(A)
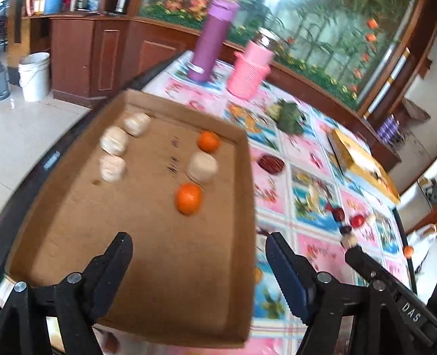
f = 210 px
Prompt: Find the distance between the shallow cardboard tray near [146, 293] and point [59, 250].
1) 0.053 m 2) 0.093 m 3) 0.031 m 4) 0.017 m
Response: 2)

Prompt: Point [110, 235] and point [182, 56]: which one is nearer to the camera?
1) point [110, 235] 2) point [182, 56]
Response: 1)

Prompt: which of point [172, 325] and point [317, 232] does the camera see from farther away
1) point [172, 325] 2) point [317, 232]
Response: 2)

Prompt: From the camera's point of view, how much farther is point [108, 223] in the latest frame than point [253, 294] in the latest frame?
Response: 0.024 m

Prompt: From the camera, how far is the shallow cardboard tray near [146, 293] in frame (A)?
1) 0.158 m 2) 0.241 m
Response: 1)

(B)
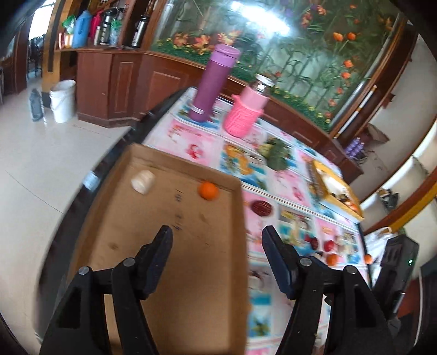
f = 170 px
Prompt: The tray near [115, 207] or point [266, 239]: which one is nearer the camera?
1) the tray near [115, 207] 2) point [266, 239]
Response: 2)

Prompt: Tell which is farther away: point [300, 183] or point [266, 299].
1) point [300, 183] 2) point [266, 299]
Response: 1)

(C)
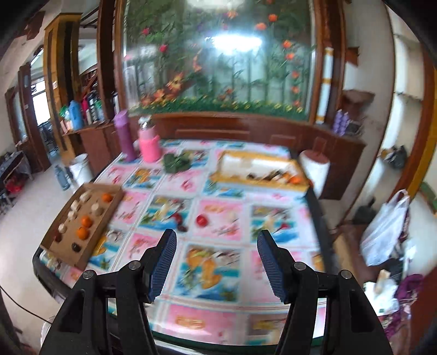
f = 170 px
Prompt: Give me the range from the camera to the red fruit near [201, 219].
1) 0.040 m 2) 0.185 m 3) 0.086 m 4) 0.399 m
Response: 4)

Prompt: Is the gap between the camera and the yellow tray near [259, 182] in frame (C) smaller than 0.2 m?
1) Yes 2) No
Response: 2)

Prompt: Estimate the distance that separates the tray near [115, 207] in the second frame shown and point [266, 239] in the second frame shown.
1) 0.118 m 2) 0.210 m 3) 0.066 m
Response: 2)

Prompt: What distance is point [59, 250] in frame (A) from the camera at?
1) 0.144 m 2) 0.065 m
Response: 1)

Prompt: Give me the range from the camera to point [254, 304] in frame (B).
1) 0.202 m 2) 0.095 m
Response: 1)

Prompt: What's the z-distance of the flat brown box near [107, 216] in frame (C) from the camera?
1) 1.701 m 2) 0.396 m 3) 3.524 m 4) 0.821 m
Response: 2)

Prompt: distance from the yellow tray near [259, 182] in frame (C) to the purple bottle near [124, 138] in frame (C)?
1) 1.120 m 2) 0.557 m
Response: 2)

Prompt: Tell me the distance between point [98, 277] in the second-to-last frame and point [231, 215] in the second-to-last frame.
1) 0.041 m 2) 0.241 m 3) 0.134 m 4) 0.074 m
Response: 2)

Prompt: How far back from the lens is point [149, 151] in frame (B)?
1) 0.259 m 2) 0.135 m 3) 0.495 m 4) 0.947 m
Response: 1)

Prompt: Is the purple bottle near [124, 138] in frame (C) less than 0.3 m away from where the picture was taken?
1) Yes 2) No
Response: 2)

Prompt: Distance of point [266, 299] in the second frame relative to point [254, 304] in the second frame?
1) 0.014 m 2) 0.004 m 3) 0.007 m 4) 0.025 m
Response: 4)

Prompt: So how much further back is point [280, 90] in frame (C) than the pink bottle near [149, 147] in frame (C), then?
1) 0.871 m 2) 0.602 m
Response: 2)

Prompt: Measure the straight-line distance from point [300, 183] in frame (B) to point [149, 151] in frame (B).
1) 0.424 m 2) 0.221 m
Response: 1)

